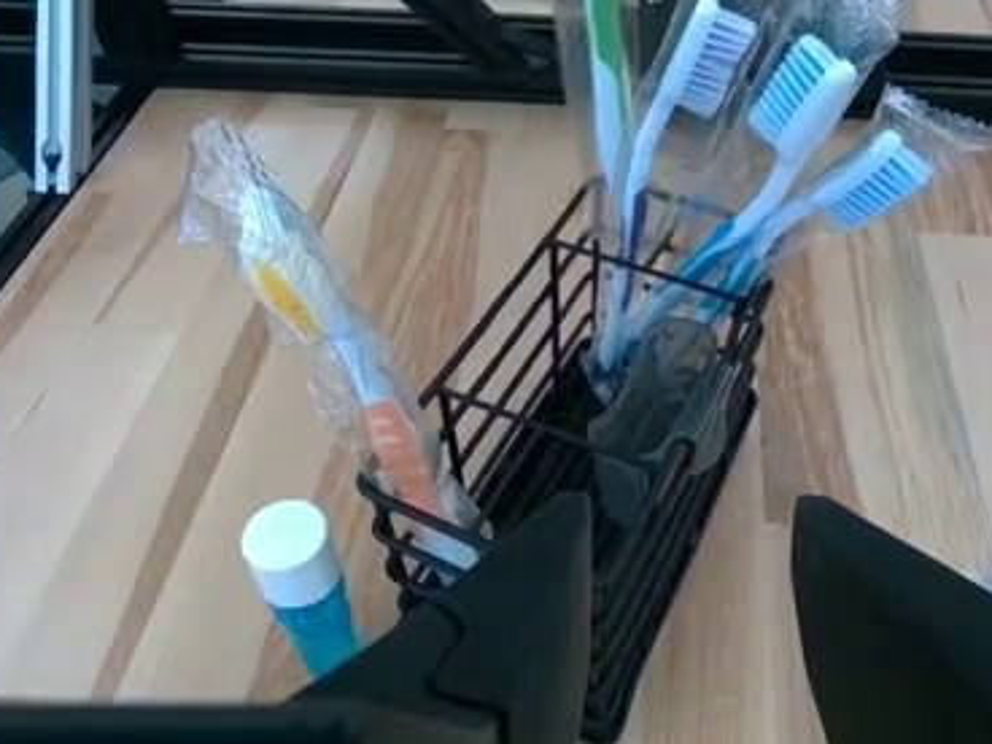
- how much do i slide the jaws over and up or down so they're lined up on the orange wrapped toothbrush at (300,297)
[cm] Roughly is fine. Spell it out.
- Left by seven centimetres / up by one centimetre
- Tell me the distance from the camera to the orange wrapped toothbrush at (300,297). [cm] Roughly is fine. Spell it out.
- Seventeen centimetres
